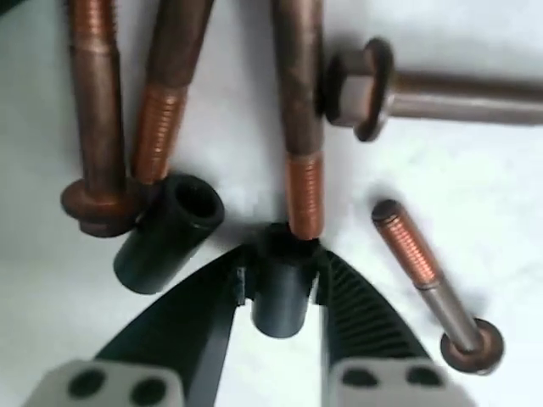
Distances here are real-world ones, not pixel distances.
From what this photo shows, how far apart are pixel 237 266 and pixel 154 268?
0.025 meters

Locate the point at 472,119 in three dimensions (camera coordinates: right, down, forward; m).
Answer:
(0.045, -0.020, 0.090)

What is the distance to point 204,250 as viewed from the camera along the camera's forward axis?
0.447 feet

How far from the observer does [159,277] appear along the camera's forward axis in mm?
118

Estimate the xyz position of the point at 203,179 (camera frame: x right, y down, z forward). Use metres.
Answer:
(-0.023, -0.007, 0.115)

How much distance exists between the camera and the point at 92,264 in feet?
0.455

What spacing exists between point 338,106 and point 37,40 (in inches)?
2.88

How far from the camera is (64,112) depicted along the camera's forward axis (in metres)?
0.103

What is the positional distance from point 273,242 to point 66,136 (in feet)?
0.218

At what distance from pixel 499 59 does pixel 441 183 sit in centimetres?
3.4

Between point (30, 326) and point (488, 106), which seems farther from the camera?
point (30, 326)

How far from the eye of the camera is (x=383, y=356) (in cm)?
8.3

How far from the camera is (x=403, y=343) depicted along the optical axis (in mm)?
89

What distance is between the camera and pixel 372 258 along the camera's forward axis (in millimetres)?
129

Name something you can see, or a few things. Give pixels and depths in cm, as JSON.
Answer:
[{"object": "long bolt", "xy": [299, 111], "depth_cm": 9.1}, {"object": "black sleeve", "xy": [280, 300], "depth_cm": 11.9}]

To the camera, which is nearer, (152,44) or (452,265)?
(152,44)

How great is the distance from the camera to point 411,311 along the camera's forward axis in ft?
0.471

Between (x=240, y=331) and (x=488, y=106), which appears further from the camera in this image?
(x=240, y=331)
